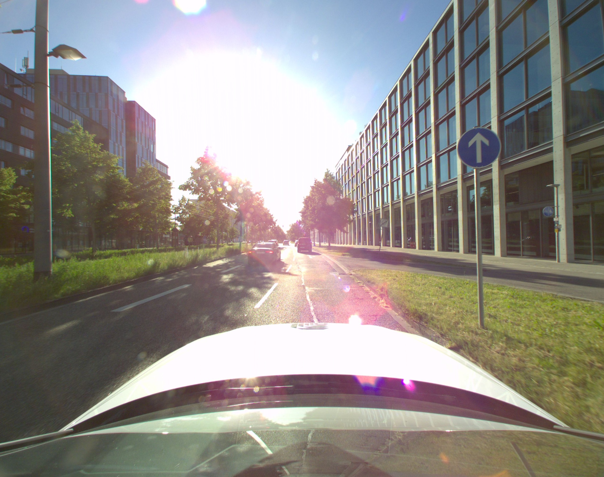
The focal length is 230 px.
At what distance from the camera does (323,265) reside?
13.7m

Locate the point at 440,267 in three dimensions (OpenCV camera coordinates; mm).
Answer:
(7304, 1610, 12244)

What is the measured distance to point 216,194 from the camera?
65.5 feet

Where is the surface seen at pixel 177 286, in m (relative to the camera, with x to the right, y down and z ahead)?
(-4.28, 1.63, 7.54)

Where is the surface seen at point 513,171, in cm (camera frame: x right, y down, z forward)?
(1666, -522, 1813)

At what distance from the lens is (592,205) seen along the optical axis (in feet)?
45.1

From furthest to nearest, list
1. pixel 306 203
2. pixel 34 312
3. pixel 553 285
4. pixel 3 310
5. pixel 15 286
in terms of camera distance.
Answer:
1. pixel 306 203
2. pixel 553 285
3. pixel 15 286
4. pixel 34 312
5. pixel 3 310

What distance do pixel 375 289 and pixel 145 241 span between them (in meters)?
78.9

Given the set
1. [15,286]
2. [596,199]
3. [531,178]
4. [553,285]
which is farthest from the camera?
[531,178]

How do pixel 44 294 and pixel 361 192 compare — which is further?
pixel 361 192

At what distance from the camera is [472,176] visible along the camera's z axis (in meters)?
20.4

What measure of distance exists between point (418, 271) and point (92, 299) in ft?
38.3

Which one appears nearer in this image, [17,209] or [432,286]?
[432,286]

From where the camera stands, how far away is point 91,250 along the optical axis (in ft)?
161

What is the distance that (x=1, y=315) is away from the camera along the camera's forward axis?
4.29m

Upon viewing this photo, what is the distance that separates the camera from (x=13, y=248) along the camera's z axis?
35.6 m

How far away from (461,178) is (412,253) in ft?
27.0

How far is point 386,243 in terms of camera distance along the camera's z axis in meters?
47.6

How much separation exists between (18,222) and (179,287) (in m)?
29.2

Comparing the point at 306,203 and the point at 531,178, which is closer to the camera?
the point at 531,178

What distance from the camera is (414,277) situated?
8.09 meters

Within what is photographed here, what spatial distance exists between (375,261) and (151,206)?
92.9ft

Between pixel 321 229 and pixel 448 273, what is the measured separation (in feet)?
112
